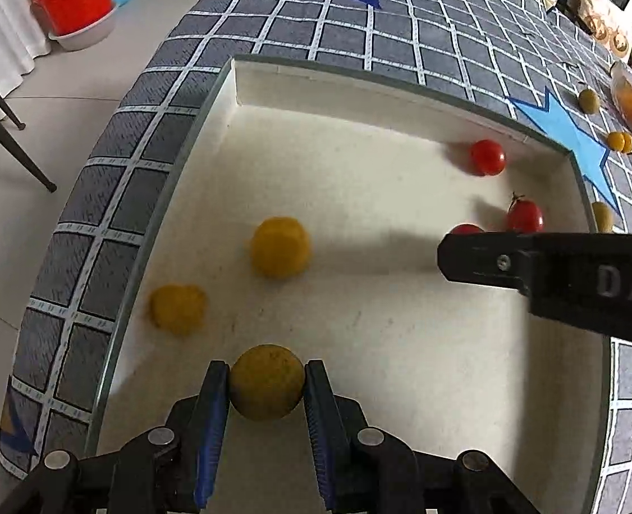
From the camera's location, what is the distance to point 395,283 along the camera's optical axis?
5.88 inches

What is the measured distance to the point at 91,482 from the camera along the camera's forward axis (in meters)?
0.054

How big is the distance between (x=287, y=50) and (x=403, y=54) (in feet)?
0.291

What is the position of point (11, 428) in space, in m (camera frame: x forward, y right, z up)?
(0.101, -0.142, -0.080)

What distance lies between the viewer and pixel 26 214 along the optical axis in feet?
2.309

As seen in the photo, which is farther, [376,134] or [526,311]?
[376,134]

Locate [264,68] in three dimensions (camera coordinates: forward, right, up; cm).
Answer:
(16.2, -2.4, 10.0)

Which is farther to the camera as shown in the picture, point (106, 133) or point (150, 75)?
point (150, 75)

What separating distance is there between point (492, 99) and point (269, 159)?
7.21 inches

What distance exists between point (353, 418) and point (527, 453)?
0.372 feet

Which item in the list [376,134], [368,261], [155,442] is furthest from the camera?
[376,134]

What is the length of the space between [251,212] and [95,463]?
0.121m

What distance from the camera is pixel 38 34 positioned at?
2.882ft

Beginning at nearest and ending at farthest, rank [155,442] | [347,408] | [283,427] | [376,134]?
[155,442]
[347,408]
[283,427]
[376,134]

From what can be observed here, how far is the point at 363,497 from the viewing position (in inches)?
2.46

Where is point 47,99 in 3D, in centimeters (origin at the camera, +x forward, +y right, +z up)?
(87.9, -93.8, 60.3)

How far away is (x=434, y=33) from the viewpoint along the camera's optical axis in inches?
9.87

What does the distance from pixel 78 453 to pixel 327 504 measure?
11.2 centimetres

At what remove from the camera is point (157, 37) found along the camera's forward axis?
1.033 meters

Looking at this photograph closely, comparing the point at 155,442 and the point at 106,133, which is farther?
the point at 106,133

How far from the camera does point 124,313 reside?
0.104 meters

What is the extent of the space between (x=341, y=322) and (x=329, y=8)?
26.6 cm

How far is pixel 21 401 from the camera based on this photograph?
10.7 cm
